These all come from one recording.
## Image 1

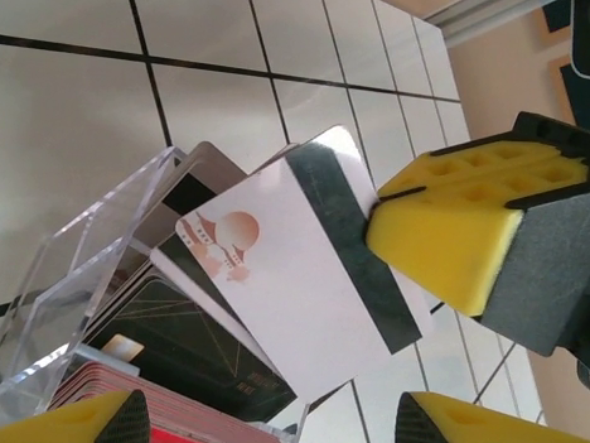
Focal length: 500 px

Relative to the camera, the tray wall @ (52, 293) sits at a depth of 15.4 centimeters.
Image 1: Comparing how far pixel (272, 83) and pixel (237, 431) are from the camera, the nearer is pixel (237, 431).
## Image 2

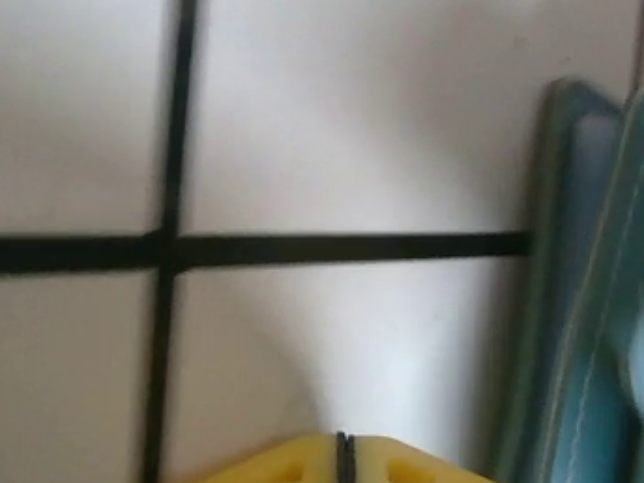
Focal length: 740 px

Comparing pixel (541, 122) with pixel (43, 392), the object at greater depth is pixel (541, 122).
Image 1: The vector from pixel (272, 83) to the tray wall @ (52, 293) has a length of 21.3 centimeters.
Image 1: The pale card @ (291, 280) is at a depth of 14.9 centimeters.
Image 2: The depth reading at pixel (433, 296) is 10.9 centimeters.
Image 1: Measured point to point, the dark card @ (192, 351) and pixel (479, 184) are 10.3 centimeters apart.
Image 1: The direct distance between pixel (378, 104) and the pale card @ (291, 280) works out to 33.0 centimeters.
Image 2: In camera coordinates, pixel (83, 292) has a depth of 7.2 centimeters.
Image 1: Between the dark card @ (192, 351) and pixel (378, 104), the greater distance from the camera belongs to pixel (378, 104).
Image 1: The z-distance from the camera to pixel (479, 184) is 14.8 centimeters.
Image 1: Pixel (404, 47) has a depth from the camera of 52.8 centimeters.
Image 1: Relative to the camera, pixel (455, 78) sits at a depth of 68.6 centimeters.
